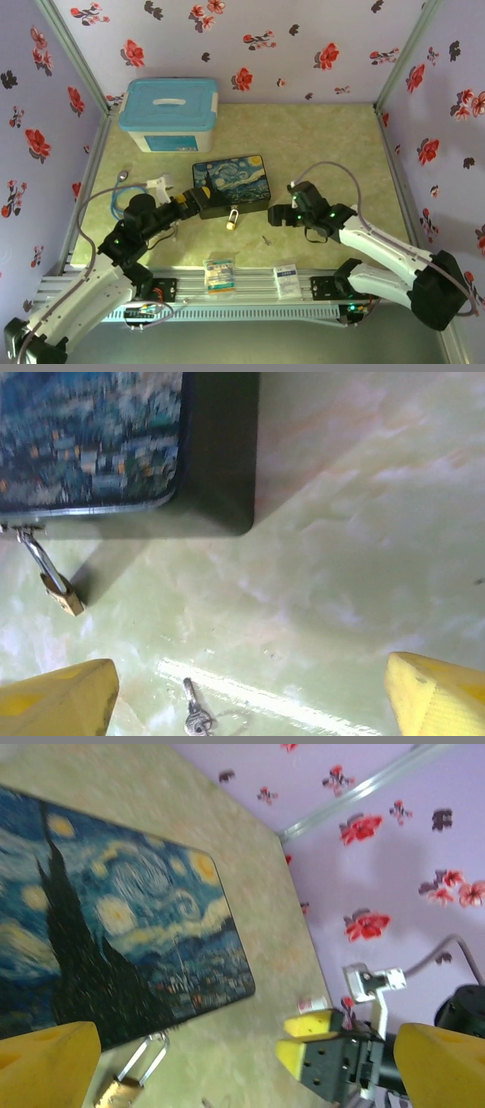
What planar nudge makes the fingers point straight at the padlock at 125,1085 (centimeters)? left: 9.6 / down: 15.4
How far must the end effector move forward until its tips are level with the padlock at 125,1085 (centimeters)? 7.3
